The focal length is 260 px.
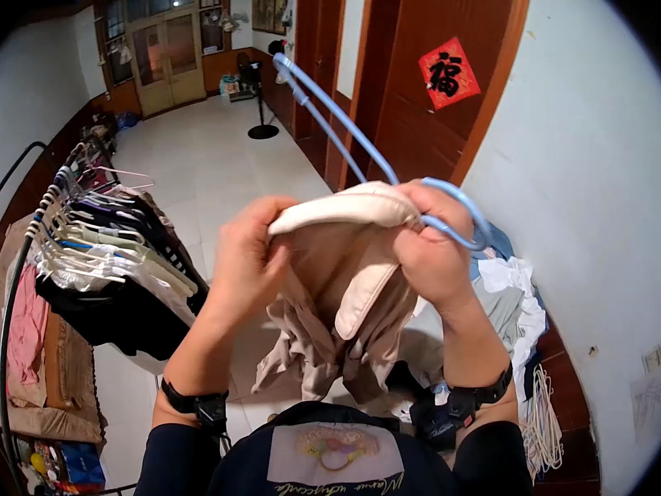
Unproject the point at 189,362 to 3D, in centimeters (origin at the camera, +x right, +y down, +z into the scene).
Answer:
(-14.9, 11.9, 21.8)

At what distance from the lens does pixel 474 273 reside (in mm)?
739

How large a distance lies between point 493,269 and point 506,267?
6.1 centimetres

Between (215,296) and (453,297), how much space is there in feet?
0.66

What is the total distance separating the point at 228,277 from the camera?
196 millimetres

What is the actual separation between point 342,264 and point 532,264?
0.85 meters

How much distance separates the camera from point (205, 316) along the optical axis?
207mm

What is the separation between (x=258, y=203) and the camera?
0.21 m

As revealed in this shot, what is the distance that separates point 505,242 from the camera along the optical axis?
30.36 inches

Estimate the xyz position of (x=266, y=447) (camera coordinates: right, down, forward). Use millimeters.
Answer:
(-69, 218, 208)

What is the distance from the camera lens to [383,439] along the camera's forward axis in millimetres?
236

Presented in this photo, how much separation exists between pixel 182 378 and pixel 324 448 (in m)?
0.18

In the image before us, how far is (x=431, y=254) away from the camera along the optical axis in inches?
7.05

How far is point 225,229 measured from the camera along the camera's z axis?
0.21 m

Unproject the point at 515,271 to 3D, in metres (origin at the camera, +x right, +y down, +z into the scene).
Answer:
(0.648, 0.070, 0.715)

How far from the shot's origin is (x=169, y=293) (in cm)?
50.4

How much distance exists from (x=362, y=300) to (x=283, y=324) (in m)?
0.19

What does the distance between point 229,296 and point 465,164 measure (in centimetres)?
104.6
